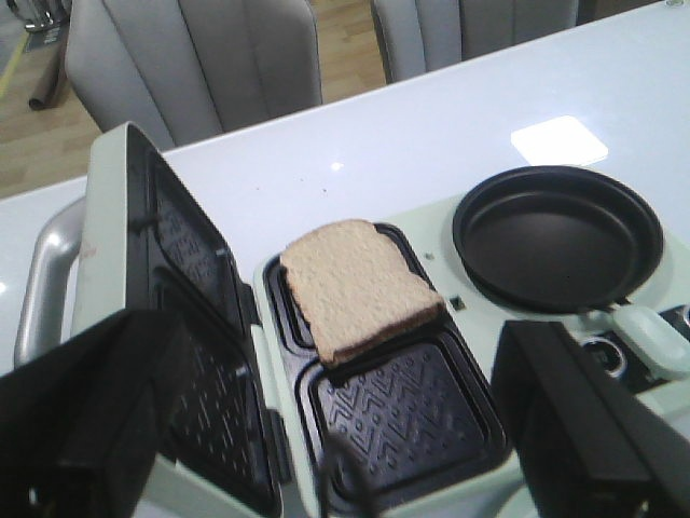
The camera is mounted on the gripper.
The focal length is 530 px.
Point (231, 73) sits 45.7in from the camera.
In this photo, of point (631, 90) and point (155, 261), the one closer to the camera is point (155, 261).
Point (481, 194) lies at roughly 19.4in from the camera.
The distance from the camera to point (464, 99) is 29.1in.
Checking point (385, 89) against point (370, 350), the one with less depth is point (370, 350).
